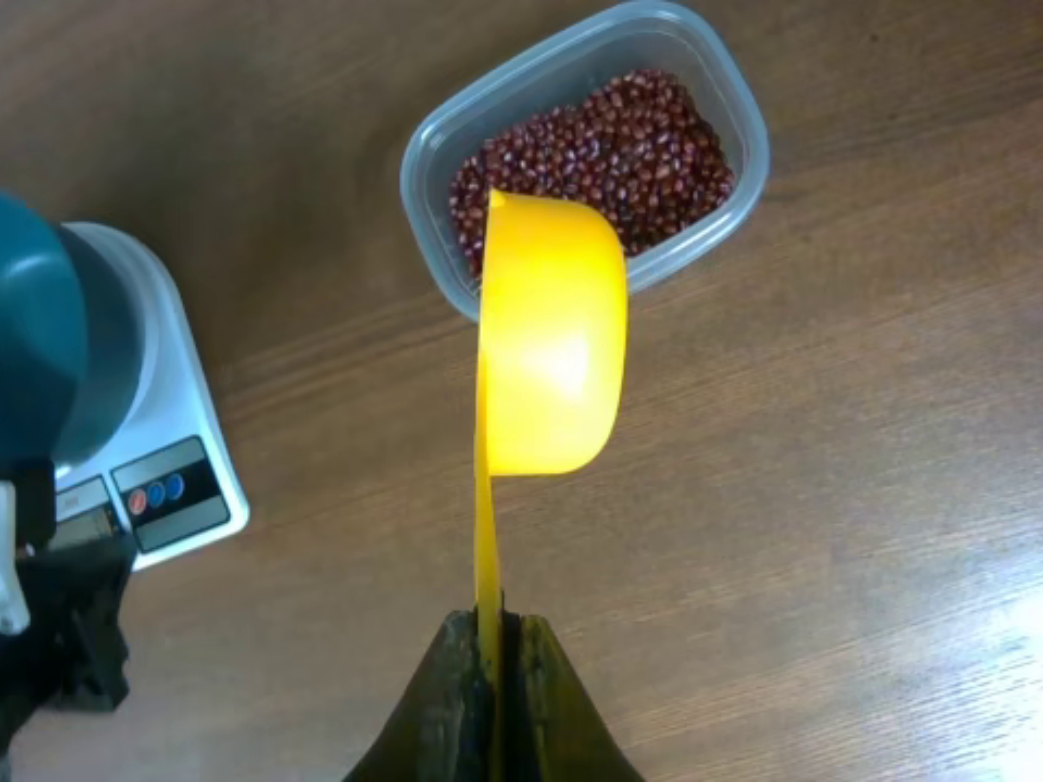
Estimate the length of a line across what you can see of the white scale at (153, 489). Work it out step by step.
Physical span ~ 18.6 cm
Opposite edges: (148, 566), (160, 264)
Span in pixels = sqrt((160 - 148)**2 + (566 - 264)**2) = 302 px
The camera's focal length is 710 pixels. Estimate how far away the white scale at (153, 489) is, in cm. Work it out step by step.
Depth = focal length * physical span / span in pixels = 710 * 18.6 / 302 = 43.7 cm
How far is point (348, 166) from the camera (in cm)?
42.9
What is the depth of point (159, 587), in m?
0.444
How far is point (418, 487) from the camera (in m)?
0.406
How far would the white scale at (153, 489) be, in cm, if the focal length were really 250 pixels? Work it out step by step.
Depth = focal length * physical span / span in pixels = 250 * 18.6 / 302 = 15.4 cm
